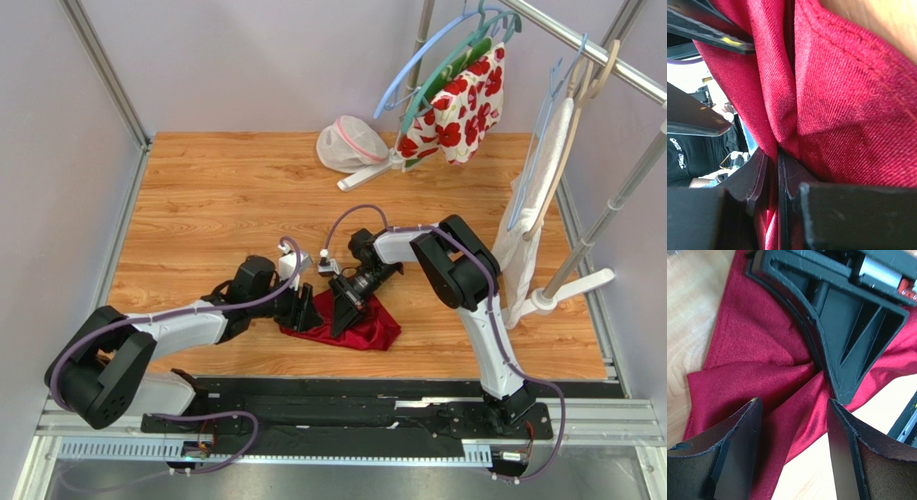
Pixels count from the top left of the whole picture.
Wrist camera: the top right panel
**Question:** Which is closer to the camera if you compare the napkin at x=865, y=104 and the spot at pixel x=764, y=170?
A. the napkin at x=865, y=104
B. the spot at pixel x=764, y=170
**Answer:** A.

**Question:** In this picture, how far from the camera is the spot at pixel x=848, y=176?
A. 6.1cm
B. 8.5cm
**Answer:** B.

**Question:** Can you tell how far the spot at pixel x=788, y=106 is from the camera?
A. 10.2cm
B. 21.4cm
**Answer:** A.

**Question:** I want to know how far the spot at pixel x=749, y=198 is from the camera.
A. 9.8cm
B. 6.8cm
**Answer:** B.

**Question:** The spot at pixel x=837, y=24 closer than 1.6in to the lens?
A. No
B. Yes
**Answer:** A.

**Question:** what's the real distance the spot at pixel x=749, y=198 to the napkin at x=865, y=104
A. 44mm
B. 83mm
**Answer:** A.

